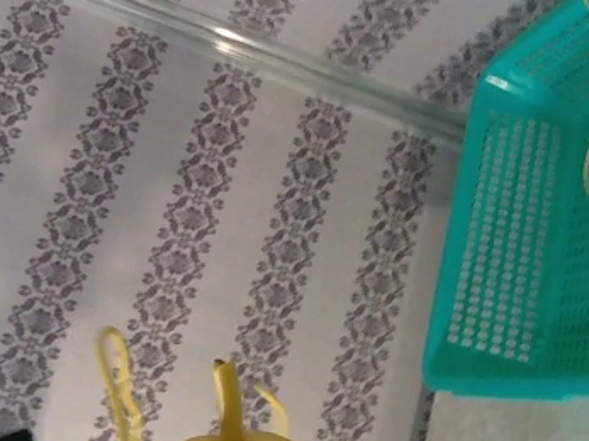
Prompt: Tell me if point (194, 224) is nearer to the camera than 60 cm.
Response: Nope

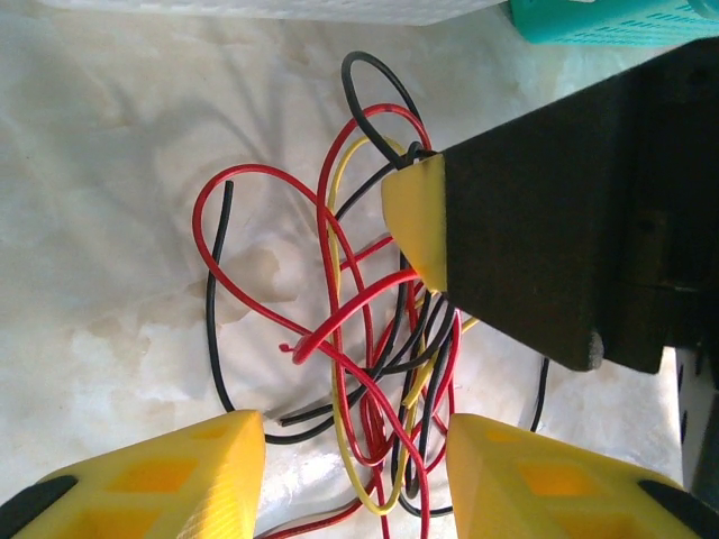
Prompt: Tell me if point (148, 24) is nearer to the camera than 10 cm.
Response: Nope

